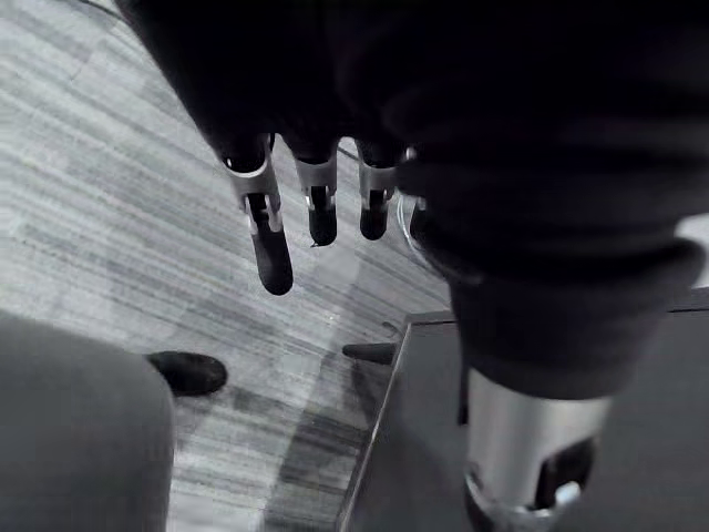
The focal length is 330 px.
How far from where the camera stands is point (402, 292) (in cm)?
71.6

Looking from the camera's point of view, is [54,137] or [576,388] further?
[54,137]

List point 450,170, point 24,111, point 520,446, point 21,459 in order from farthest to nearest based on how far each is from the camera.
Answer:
point 24,111 > point 21,459 > point 520,446 > point 450,170

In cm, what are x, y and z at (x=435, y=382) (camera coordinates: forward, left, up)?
(35.0, -7.6, -11.1)

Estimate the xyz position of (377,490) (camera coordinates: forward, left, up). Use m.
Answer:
(0.363, -0.014, -0.232)

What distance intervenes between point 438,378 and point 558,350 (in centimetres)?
30.3

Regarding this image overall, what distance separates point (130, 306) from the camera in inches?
19.67

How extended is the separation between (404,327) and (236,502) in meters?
0.390

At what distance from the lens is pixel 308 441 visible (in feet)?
1.935

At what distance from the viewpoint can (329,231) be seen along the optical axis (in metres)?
0.180

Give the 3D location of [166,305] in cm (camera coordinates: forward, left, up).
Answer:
(52.2, 30.7, -4.5)

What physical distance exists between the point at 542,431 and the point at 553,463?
1.4 centimetres

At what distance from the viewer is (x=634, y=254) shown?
0.189ft

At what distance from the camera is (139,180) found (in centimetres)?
52.6

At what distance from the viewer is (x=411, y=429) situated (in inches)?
13.95

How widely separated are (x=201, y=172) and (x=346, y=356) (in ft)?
1.368

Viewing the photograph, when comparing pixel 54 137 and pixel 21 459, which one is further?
pixel 54 137

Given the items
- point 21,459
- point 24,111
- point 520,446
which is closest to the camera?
point 520,446

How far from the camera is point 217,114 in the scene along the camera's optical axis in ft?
0.283

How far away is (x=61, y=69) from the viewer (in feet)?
1.628

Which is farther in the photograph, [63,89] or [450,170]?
[63,89]

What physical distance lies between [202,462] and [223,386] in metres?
0.114

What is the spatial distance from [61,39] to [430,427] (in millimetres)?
753
